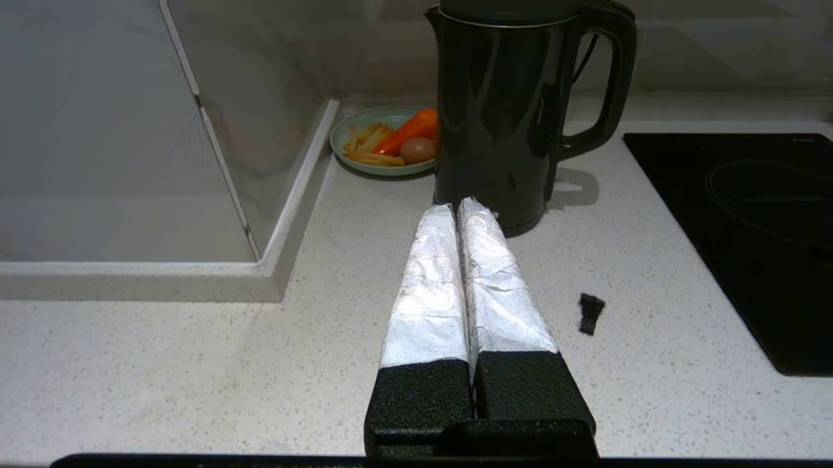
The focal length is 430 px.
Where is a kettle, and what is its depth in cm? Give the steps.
Pixel: (500, 111)
Endpoints: (438, 117), (620, 117)
Apparent size = 620 - 438 = 182 px
True size: about 18.5 cm
Depth = focal length * true size / apparent size = 430 * 18.5 / 182 = 43.7 cm
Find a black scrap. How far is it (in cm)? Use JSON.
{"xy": [591, 313], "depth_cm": 41.4}
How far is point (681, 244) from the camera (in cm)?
48.8
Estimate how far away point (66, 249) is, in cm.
41.3
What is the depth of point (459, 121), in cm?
42.6
